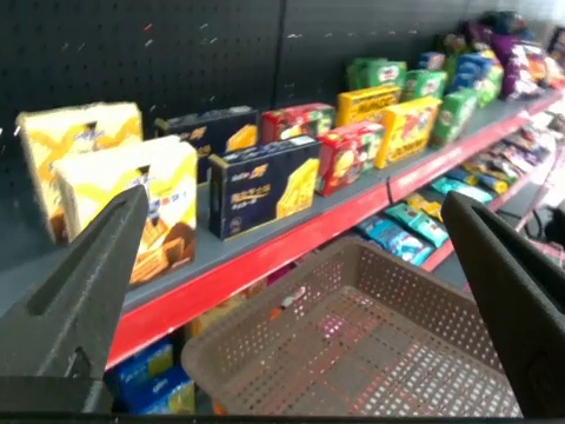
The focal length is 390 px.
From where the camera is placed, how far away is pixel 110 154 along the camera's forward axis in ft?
1.087

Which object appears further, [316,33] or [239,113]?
[316,33]

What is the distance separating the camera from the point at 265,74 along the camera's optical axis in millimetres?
726

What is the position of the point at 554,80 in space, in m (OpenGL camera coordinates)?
(0.975, 0.472, -1.405)

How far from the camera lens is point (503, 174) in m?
1.616

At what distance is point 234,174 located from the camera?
0.430m

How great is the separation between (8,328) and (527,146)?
224.3cm

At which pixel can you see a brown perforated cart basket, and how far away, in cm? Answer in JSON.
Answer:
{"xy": [367, 342], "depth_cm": 53.7}

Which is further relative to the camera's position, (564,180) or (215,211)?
(564,180)

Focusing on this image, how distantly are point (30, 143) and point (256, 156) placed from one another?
23.1cm

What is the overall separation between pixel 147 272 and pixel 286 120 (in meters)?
0.342

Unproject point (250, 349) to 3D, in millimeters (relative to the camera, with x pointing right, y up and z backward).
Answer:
(-42, -172, -484)

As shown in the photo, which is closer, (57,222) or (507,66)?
(57,222)

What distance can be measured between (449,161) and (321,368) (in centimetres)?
52.6

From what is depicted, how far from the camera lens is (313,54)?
791mm

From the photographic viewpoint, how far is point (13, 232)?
440mm

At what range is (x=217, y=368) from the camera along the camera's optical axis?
0.441 metres

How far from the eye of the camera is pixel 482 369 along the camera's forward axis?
0.517 metres
